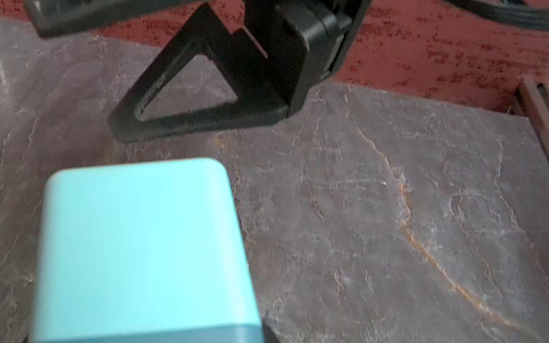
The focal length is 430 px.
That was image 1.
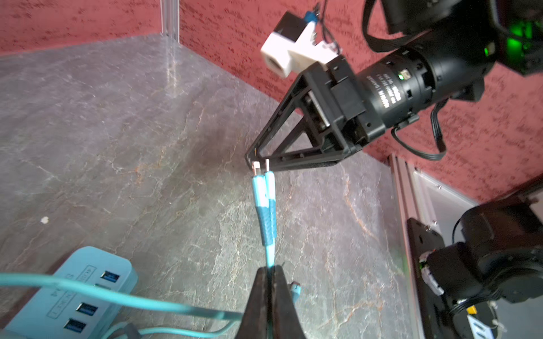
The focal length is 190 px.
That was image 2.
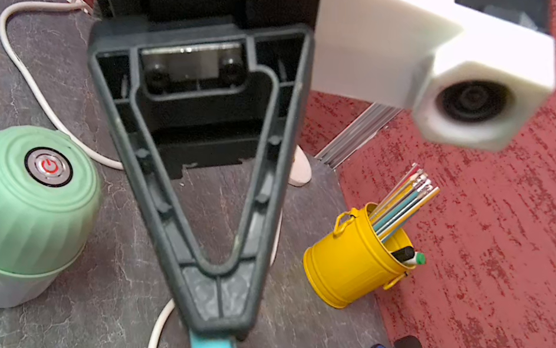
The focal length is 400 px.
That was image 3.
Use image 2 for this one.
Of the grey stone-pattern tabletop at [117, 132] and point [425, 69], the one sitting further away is the grey stone-pattern tabletop at [117, 132].
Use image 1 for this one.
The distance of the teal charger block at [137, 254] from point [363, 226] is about 29 cm.
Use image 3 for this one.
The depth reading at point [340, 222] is 56 cm.
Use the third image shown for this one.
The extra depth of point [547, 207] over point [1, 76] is 18 cm.
